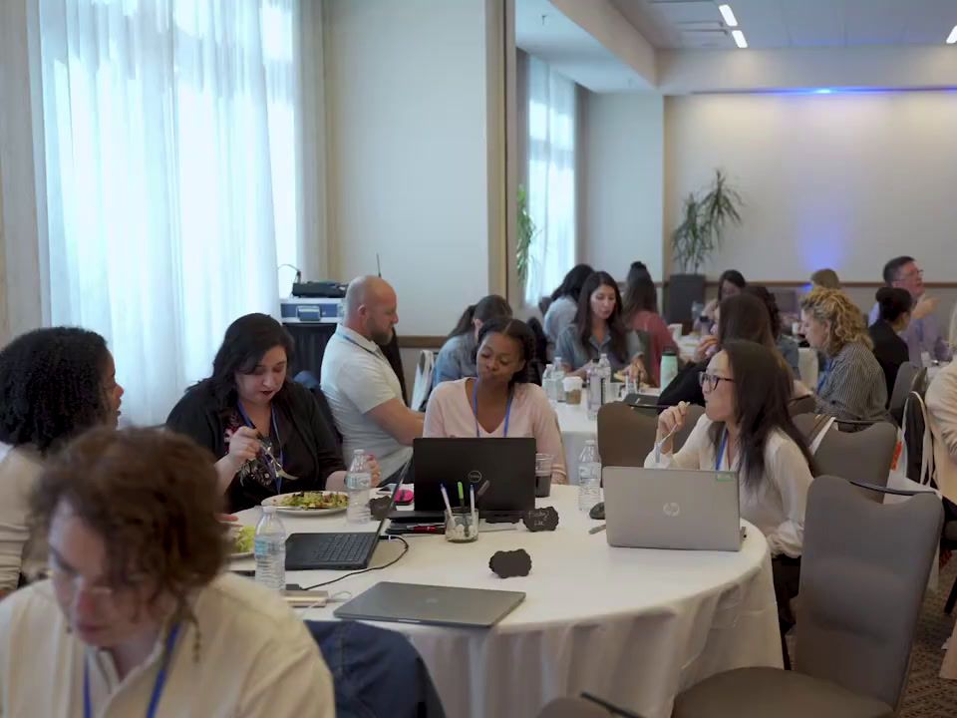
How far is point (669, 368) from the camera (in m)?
6.39
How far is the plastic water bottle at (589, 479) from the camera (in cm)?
356.1
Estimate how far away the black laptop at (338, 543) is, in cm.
294.7
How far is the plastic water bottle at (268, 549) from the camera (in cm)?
268.4
